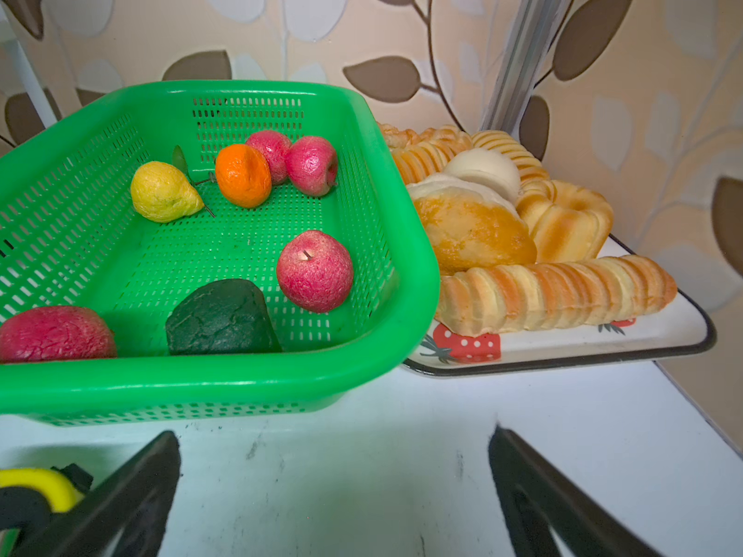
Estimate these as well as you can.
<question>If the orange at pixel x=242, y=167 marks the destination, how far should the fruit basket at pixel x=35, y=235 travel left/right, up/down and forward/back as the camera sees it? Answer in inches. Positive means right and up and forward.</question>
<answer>(+4.2, +3.0, +4.2)</answer>
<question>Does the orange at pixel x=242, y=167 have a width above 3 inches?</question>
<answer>No.</answer>
